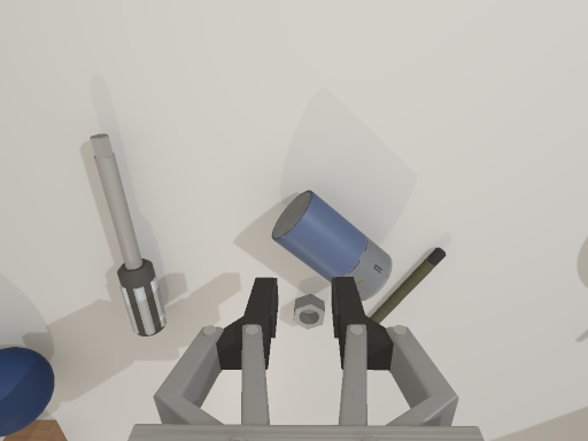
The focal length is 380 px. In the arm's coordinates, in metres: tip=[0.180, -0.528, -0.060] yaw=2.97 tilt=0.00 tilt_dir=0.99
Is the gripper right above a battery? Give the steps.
Battery: at (331, 245)
Spot straight below the gripper: (304, 250)
Error right in the picture ≈ 0.014 m
Error up in the picture ≈ 0.003 m
Picture right, in the arm's axes = (cos(yaw), sin(yaw)) = (cos(2.97), sin(2.97)) = (-0.985, 0.171)
Picture up, in the arm's axes = (-sin(yaw), cos(yaw)) = (-0.171, -0.985)
Move = error right × picture right + error up × picture up = 0.014 × (-0.985, 0.171) + 0.003 × (-0.171, -0.985) = (-0.014, -0.001) m
New position = tip + move = (0.180, -0.528) + (-0.014, -0.001) = (0.166, -0.529) m
Length of the move = √((-0.014)² + (-0.001)²) = 0.014 m
Lined up (within 0.02 m)? 0.014 < 0.02, so yes
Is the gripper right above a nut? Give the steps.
Nut: at (312, 317)
Spot straight below the gripper: (304, 250)
Error right in the picture ≈ 0.005 m
Error up in the picture ≈ -0.072 m
Picture right, in the arm's axes = (cos(yaw), sin(yaw)) = (cos(2.97), sin(2.97)) = (-0.985, 0.171)
Picture up, in the arm's axes = (-sin(yaw), cos(yaw)) = (-0.171, -0.985)
Move = error right × picture right + error up × picture up = 0.005 × (-0.985, 0.171) + (-0.072) × (-0.171, -0.985) = (0.007, 0.072) m
New position = tip + move = (0.180, -0.528) + (0.007, 0.072) = (0.187, -0.456) m
Length of the move = √(0.007² + 0.072²) = 0.072 m
Lined up (within 0.02 m)? 0.072 ≥ 0.02, so no
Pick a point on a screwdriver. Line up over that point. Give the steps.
Screwdriver: at (133, 268)
Spot straight below the gripper: (304, 250)
Error right in the picture ≈ -0.100 m
Error up in the picture ≈ -0.022 m
Picture right, in the arm's axes = (cos(yaw), sin(yaw)) = (cos(2.97), sin(2.97)) = (-0.985, 0.171)
Picture up, in the arm's axes = (-sin(yaw), cos(yaw)) = (-0.171, -0.985)
Move = error right × picture right + error up × picture up = -0.100 × (-0.985, 0.171) + (-0.022) × (-0.171, -0.985) = (0.102, 0.005) m
New position = tip + move = (0.180, -0.528) + (0.102, 0.005) = (0.282, -0.523) m
Length of the move = √(0.102² + 0.005²) = 0.102 m
Lined up to begin with (within 0.02 m)? 0.102 ≥ 0.02, so no
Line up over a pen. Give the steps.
Pen: at (409, 285)
Spot straight below the gripper: (304, 250)
Error right in the picture ≈ 0.064 m
Error up in the picture ≈ -0.043 m
Picture right, in the arm's axes = (cos(yaw), sin(yaw)) = (cos(2.97), sin(2.97)) = (-0.985, 0.171)
Picture up, in the arm's axes = (-sin(yaw), cos(yaw)) = (-0.171, -0.985)
Move = error right × picture right + error up × picture up = 0.064 × (-0.985, 0.171) + (-0.043) × (-0.171, -0.985) = (-0.056, 0.053) m
New position = tip + move = (0.180, -0.528) + (-0.056, 0.053) = (0.124, -0.475) m
Length of the move = √((-0.056)² + 0.053²) = 0.077 m
Lined up to begin with (within 0.02 m)? 0.077 ≥ 0.02, so no
